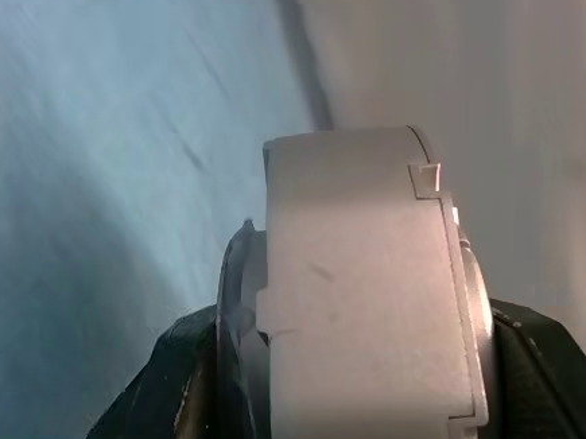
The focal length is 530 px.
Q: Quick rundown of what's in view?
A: A pale grey rounded part between dark gripper fingers, with a light blue surface and a greyish-beige surface behind it.
Q: How far is the spot near <360, 348> from me, looking through this camera?
A: Roughly 7.0 cm from the viewpoint.
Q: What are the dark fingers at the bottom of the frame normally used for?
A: They're normally used to grip and hold parts so they can be moved or placed.
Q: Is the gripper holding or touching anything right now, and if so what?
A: A pale grey, curved-top part
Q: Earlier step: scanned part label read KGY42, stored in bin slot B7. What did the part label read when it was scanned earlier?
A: The scanned part label read KGY42.
